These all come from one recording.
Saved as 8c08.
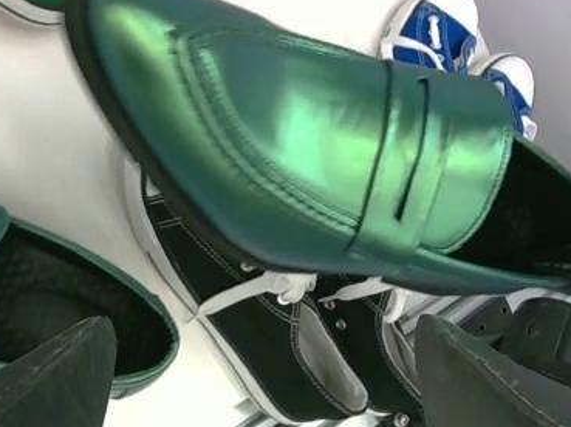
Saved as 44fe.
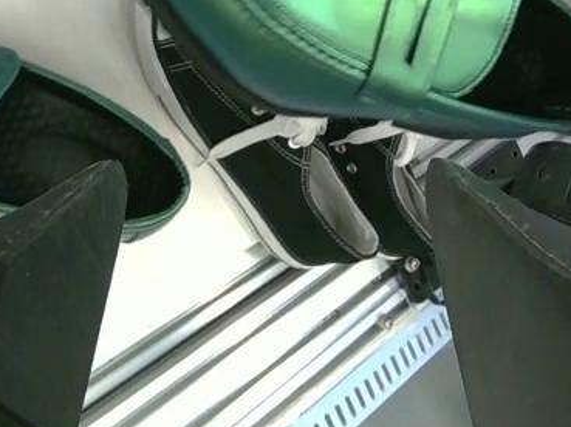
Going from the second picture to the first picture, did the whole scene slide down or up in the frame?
down
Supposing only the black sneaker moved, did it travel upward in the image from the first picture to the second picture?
yes
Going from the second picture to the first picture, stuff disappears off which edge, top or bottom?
bottom
